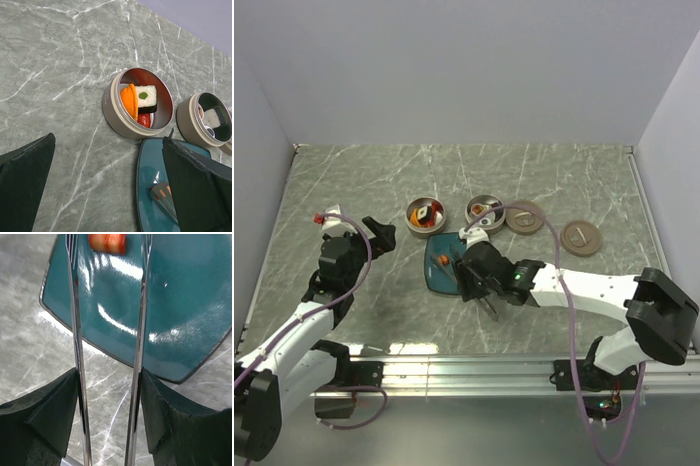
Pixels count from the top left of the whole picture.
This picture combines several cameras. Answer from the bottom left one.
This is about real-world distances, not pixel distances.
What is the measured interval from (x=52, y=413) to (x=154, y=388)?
5.3 centimetres

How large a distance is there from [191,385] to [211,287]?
100 mm

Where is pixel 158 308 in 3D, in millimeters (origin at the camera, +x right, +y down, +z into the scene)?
(41, -40, 184)

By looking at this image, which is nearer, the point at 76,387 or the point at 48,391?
the point at 48,391

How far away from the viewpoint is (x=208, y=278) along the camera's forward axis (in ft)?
0.563

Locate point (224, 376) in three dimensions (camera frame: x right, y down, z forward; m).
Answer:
(0.112, 0.027, 0.195)

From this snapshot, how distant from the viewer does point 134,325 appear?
18.9 cm

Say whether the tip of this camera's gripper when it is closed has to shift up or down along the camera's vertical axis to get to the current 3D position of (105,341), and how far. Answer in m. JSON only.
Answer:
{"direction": "up", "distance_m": 0.027}

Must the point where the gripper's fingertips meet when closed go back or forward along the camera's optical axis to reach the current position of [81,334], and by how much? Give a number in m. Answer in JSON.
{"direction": "forward", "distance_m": 0.047}

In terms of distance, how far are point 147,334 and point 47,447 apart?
0.439ft

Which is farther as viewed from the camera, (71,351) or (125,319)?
(71,351)

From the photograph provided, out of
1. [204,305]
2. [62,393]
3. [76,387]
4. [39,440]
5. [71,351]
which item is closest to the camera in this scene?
[39,440]

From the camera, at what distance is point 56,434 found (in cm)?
9.5

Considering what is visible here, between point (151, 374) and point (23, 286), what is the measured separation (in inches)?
7.22

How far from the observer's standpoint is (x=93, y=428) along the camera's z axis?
0.232 m

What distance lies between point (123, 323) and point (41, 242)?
130 millimetres

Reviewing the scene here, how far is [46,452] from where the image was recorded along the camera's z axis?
0.082 meters

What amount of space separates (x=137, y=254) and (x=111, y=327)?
0.075 m

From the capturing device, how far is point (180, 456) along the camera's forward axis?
61 millimetres

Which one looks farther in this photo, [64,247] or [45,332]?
[45,332]

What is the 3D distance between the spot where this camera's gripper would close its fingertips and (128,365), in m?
0.046

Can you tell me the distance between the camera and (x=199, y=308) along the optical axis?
17.6 centimetres

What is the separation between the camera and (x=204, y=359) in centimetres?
17.7

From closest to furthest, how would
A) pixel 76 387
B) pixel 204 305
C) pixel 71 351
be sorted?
pixel 76 387 → pixel 204 305 → pixel 71 351

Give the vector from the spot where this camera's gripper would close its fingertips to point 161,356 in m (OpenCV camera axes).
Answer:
(0.049, -0.012, 0.035)

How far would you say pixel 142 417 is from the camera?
21.9cm

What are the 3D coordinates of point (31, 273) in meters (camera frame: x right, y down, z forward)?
(-0.097, -0.087, 0.216)
